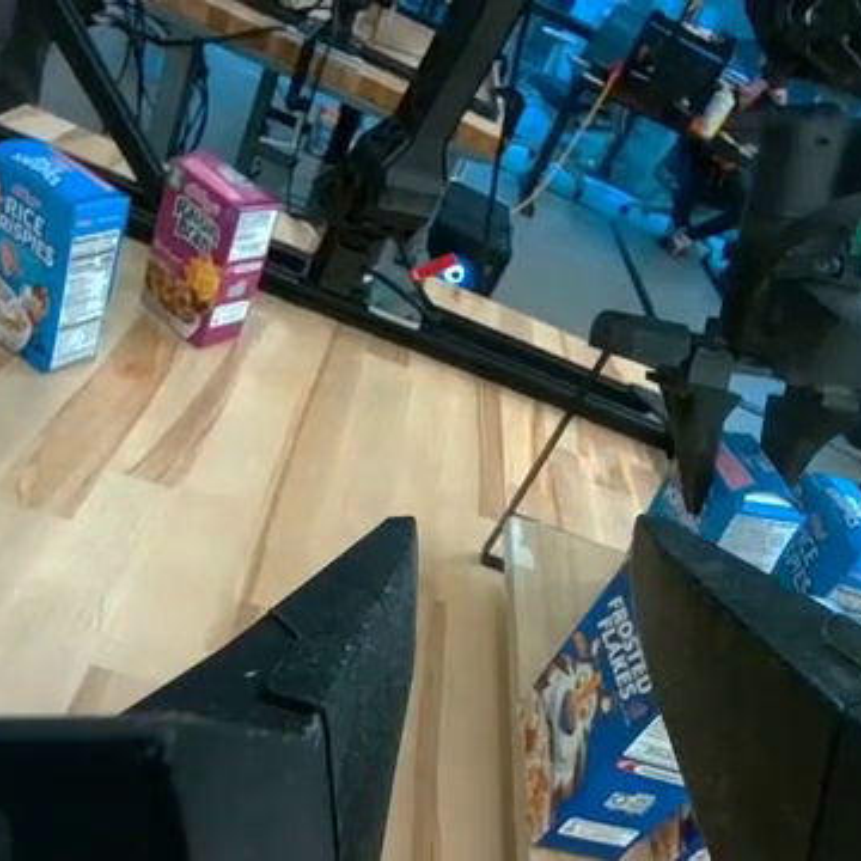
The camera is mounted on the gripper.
To grasp the pink Raisin Bran box at [216, 223], what opening width is needed? Report lengths in m. Use a full sentence.
Measured across, the pink Raisin Bran box at [216, 223] comes to 0.08 m.
Need the pink Raisin Bran box at [216, 223]'s length. Report lengths in m. Use a full sentence.
Physically, the pink Raisin Bran box at [216, 223] is about 0.13 m in length.
Tell me which of the pink Raisin Bran box at [216, 223] and the small blue cardboard cereal box at [847, 565] sits nearer to the lens. Use a full sentence.
Between the small blue cardboard cereal box at [847, 565] and the pink Raisin Bran box at [216, 223], the nearer to the camera turns out to be the small blue cardboard cereal box.
